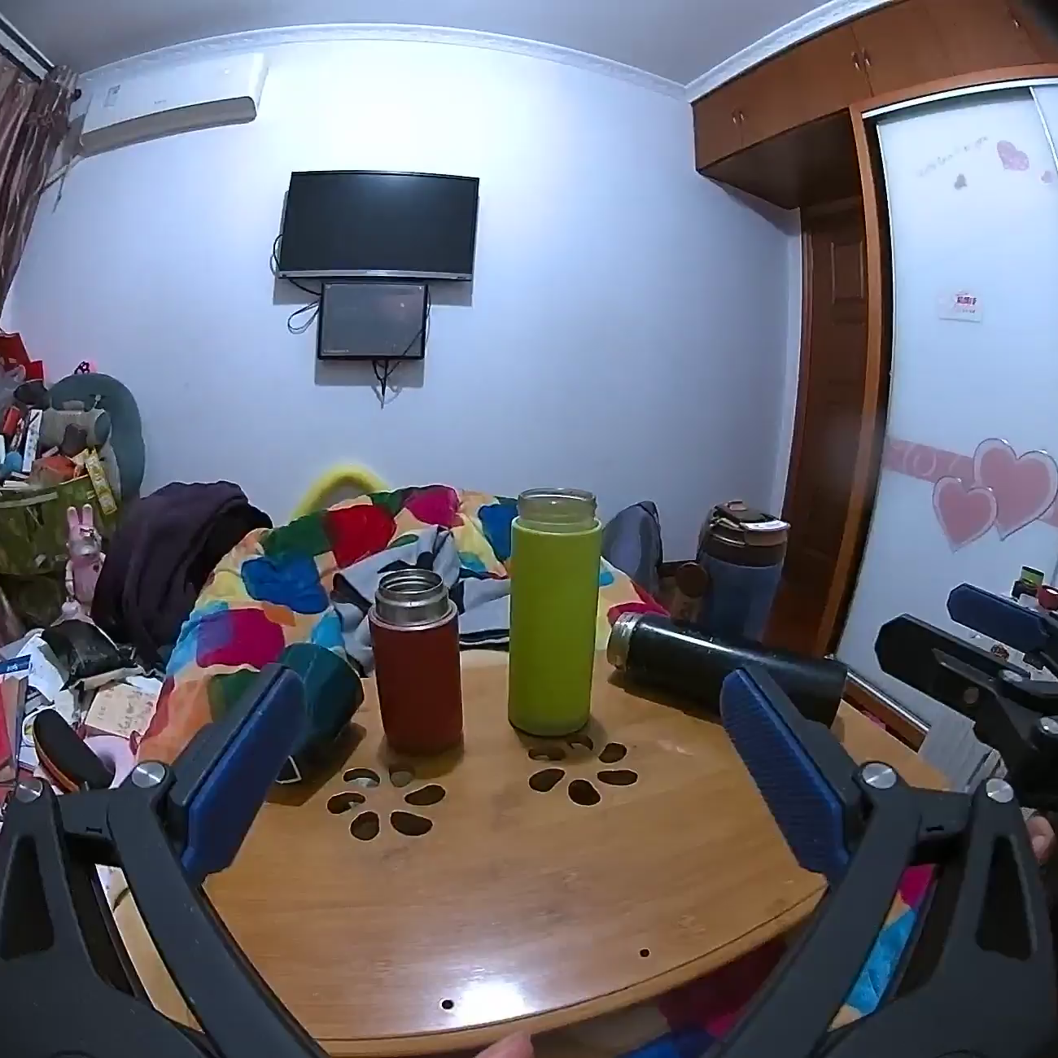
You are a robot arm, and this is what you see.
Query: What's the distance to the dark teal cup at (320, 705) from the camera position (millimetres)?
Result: 304 millimetres
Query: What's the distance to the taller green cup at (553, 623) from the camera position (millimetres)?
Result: 338 millimetres
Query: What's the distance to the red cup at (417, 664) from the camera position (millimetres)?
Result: 313 millimetres
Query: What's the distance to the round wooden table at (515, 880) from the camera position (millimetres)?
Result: 229 millimetres
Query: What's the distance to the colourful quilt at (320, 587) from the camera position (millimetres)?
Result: 844 millimetres
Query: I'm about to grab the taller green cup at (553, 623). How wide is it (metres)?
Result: 0.062 metres
